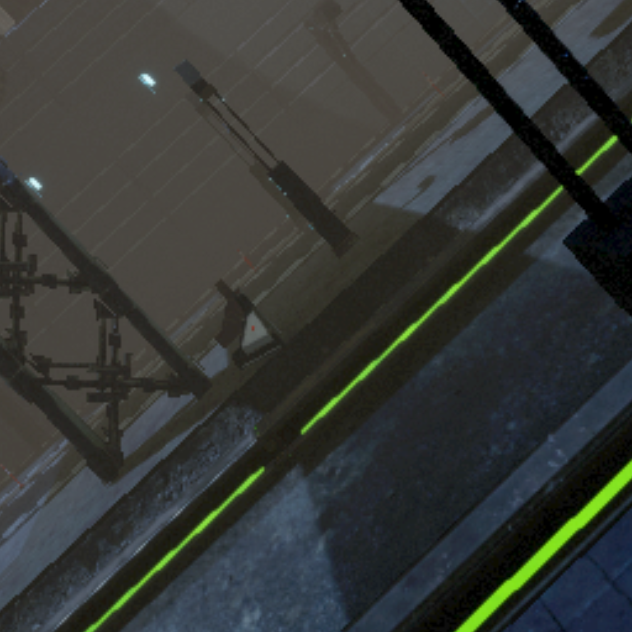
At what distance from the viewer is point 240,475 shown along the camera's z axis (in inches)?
553

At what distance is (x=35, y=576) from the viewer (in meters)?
15.8

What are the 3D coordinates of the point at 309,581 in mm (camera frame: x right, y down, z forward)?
(-125, 3193, 10558)

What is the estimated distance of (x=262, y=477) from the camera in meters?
13.8

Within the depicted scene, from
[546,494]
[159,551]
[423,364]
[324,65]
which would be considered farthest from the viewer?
[324,65]

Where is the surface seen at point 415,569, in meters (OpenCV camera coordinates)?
(0.87, 2.20, 7.70)

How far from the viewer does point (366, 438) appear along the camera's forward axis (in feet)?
41.1

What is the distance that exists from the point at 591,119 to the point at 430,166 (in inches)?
199

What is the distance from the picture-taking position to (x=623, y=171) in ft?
42.8

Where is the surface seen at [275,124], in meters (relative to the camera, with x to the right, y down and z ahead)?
(-1.57, -7.25, 28.80)

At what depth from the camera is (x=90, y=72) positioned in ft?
90.1

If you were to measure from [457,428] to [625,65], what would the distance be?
868cm

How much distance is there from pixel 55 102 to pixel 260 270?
10.5m

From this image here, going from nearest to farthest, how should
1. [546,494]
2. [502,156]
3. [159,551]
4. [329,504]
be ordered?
[546,494]
[329,504]
[159,551]
[502,156]

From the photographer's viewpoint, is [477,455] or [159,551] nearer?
[477,455]

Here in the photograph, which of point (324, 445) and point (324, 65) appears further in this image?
point (324, 65)

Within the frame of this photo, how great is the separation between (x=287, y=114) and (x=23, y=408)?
14749mm

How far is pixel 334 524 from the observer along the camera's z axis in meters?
11.2

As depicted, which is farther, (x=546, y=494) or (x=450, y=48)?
(x=546, y=494)

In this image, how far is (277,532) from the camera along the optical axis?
1231 centimetres

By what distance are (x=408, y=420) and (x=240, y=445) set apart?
137 inches

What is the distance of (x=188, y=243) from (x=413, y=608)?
23.4m

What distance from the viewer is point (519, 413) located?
9.90 m
